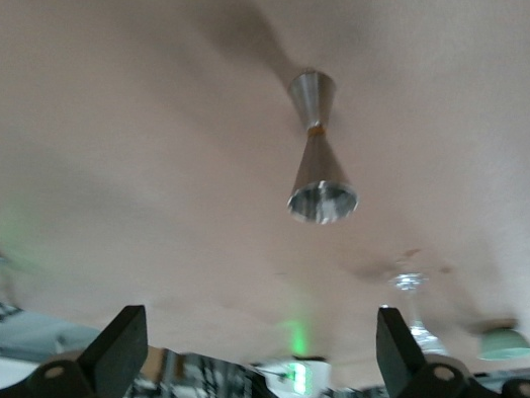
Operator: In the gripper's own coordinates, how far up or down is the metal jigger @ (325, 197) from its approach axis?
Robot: Up by 40 mm.
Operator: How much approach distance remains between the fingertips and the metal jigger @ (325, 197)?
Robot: 119 mm.
